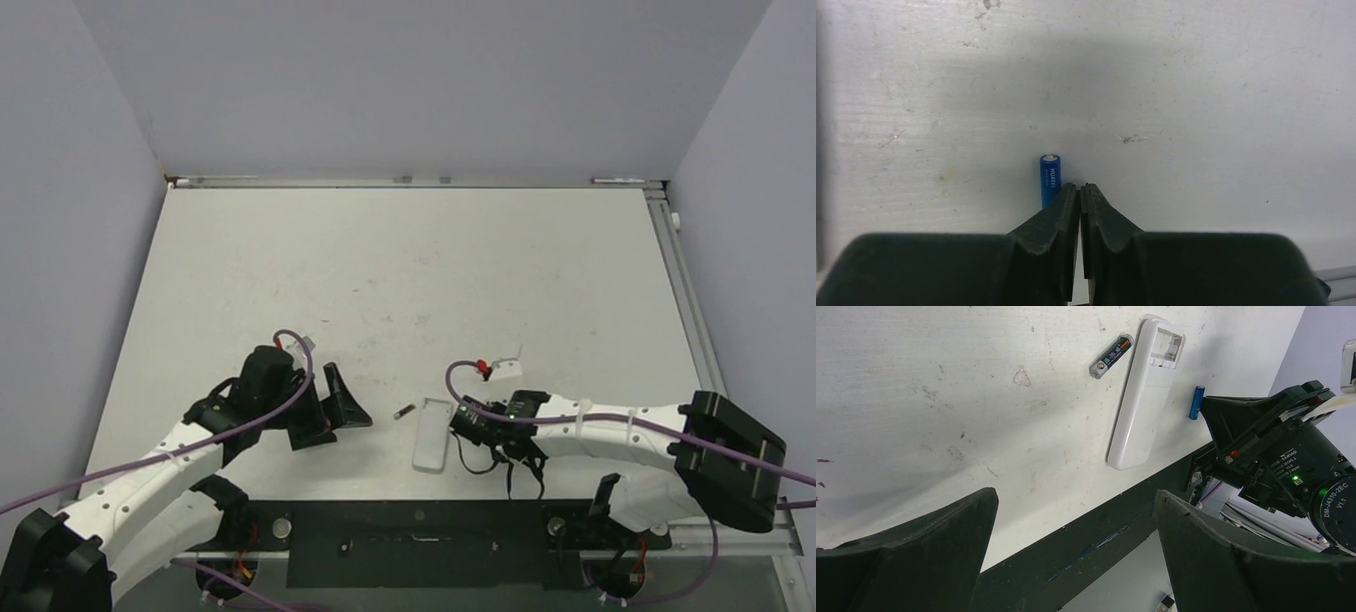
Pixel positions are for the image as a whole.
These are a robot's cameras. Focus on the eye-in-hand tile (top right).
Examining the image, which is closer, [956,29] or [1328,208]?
[956,29]

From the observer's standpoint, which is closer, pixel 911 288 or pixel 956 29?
pixel 911 288

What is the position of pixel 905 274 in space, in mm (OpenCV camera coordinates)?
(-20, 14, 31)

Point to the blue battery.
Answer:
(1050, 180)

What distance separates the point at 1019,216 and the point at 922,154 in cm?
5.7

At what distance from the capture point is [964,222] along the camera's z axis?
0.143 m

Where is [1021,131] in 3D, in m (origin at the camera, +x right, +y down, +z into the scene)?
(-0.030, -0.010, 0.133)

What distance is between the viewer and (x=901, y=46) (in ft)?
0.358

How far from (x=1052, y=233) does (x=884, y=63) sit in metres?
0.097

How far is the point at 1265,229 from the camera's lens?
20.1cm

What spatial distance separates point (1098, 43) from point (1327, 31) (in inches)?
5.20

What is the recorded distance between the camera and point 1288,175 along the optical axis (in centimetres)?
18.6

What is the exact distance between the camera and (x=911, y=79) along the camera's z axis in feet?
0.374

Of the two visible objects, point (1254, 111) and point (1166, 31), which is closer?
point (1166, 31)

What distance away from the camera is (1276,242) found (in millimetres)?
34

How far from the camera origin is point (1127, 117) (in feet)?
0.471

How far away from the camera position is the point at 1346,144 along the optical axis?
18.8 centimetres

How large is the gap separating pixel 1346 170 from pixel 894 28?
0.940 ft
